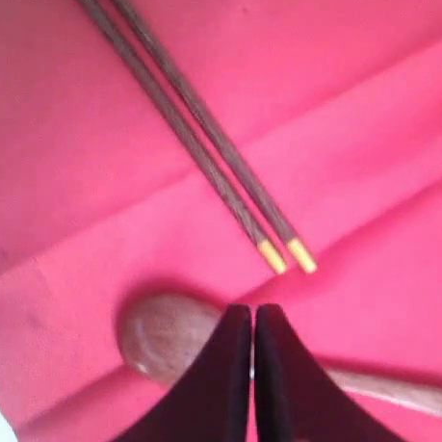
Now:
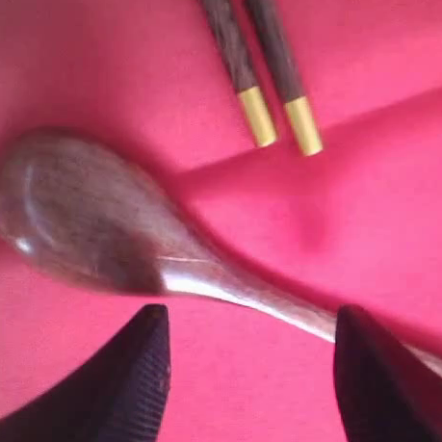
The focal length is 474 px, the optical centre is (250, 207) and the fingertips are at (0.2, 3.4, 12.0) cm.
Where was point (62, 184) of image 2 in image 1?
[162, 324]
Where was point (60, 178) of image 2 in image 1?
[160, 321]
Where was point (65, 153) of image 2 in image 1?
[160, 305]
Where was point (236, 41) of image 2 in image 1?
[249, 218]
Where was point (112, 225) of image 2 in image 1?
[197, 342]
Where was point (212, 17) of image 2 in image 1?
[233, 210]
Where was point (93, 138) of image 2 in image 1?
[175, 292]
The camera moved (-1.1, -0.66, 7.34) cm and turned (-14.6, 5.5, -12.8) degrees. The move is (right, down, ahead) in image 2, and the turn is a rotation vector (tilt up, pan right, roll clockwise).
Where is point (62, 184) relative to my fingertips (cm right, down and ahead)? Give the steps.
In image 1: (162, 324)
Lens distortion: small
With the camera's turn undone = (162, 324) rotated by (14.6, -5.5, 12.8) degrees = (106, 176)
Parallax in x = 106 - 62 = 44 px
Pixels from centre = 106 - 250 = -144 px
Depth = (focal length * move right - pixels from centre * move ahead) / parallax = (474 * (-1.1) - (-144) * 7.34) / 44 = (-521.4 - (-1056.96)) / 44 = 535.56 / 44 = 12.2 cm
Right of the camera = (x - centre x) * depth / focal length = (62 - 250) * 12.2 / 474 = -4.8 cm
Down from the camera = (y - centre y) * depth / focal length = (184 - 207) * 12.2 / 474 = -0.6 cm
From the fingertips = (right, down, depth) - fingertips = (-4.8, -0.6, 12.2) - (0.2, 3.4, 12.0) = (-5.0, -4.0, 0.2) cm
Between the fingers? no
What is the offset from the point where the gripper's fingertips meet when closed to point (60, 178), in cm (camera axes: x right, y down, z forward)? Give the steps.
In image 1: (160, 321)
Lens distortion: small
With the camera's turn undone = (160, 321) rotated by (14.6, -5.5, 12.8) degrees = (105, 173)
Parallax in x = 105 - 60 = 45 px
Pixels from centre = 105 - 250 = -145 px
Depth = (focal length * move right - pixels from centre * move ahead) / parallax = (474 * (-1.1) - (-145) * 7.34) / 45 = (-521.4 - (-1064.3)) / 45 = 542.9 / 45 = 12.1 cm
Right of the camera = (x - centre x) * depth / focal length = (60 - 250) * 12.1 / 474 = -4.9 cm
Down from the camera = (y - centre y) * depth / focal length = (178 - 207) * 12.1 / 474 = -0.7 cm
From the fingertips = (right, down, depth) - fingertips = (-4.9, -0.7, 12.1) - (0.2, 3.4, 12.0) = (-5.1, -4.1, 0.1) cm
Between the fingers? no
